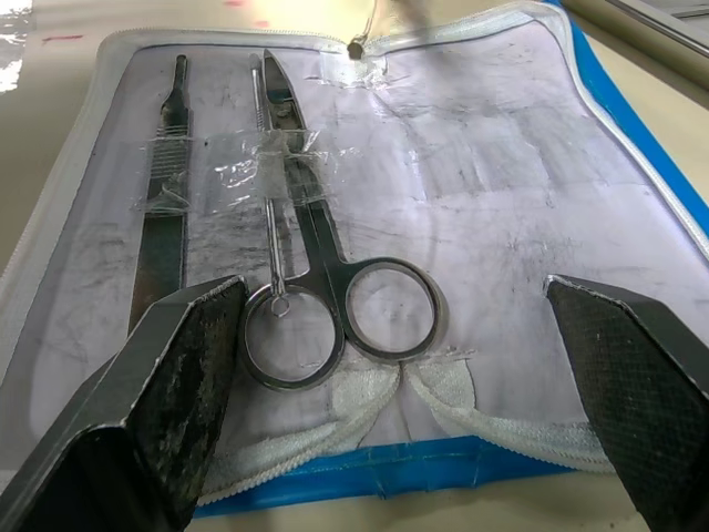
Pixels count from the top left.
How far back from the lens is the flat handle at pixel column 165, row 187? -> around 11.6cm
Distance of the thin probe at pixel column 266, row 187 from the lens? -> around 11.6cm
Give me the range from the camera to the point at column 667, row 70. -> around 17.2cm
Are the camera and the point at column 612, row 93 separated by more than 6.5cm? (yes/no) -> yes
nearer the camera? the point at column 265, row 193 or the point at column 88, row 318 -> the point at column 88, row 318
